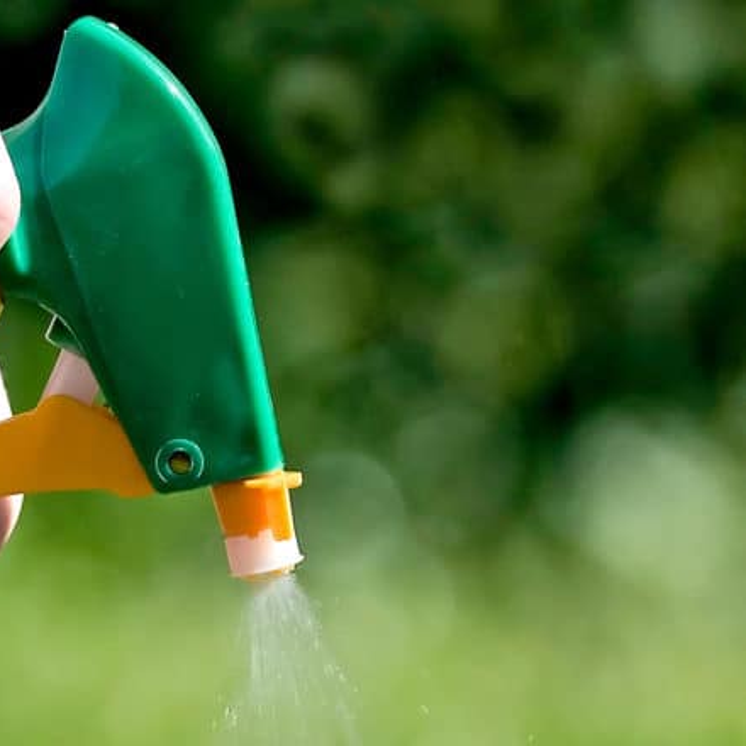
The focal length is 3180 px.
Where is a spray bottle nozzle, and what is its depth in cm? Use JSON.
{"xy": [258, 524], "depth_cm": 43.4}
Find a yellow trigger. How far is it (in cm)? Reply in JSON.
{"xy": [33, 456], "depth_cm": 44.3}
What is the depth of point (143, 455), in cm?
43.5
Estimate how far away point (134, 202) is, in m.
0.427
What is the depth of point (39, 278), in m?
0.436
